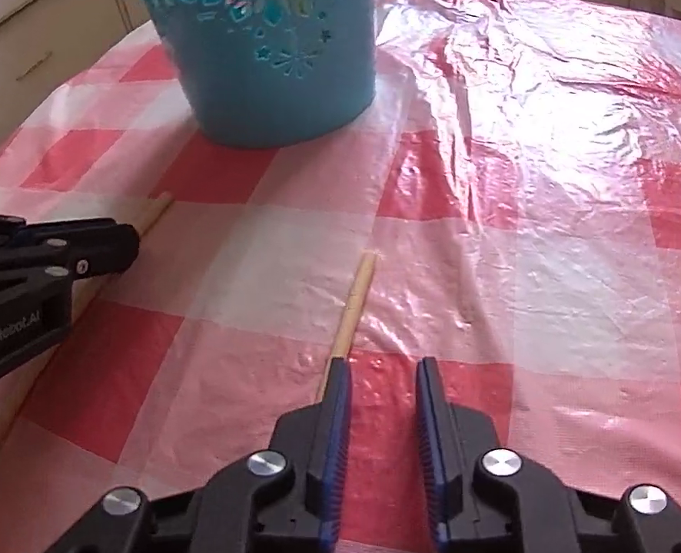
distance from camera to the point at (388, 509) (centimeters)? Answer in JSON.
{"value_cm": 11.0}

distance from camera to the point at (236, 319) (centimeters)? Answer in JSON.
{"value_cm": 15.6}

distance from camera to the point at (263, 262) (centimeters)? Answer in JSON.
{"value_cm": 17.2}

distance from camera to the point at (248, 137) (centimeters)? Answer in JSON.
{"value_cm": 21.3}

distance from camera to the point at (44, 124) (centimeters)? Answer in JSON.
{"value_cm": 27.9}

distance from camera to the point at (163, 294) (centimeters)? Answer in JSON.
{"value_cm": 16.9}

